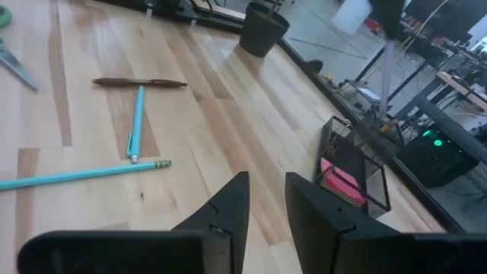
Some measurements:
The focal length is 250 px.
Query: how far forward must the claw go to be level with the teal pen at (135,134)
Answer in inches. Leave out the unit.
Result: 7.5
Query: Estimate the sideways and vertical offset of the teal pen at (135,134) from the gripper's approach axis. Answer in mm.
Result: left: 145 and down: 47
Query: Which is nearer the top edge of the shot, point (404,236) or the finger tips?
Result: the finger tips
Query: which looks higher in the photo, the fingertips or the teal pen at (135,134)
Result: the teal pen at (135,134)
